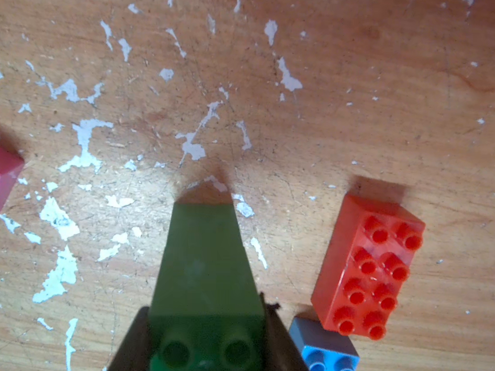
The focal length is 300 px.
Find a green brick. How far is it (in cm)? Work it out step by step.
Pixel: (205, 318)
Endpoints: (149, 313), (264, 313)
Size in pixels = 264 − 149 = 115 px
True size ≈ 3.1 cm
Distance from the camera = focal length × true size / size in pixels = 300 × 3.1 / 115 = 8.1 cm
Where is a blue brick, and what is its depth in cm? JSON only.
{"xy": [327, 350], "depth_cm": 15.7}
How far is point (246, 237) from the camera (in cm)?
16.1
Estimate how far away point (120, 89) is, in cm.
14.1
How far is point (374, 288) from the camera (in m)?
0.15
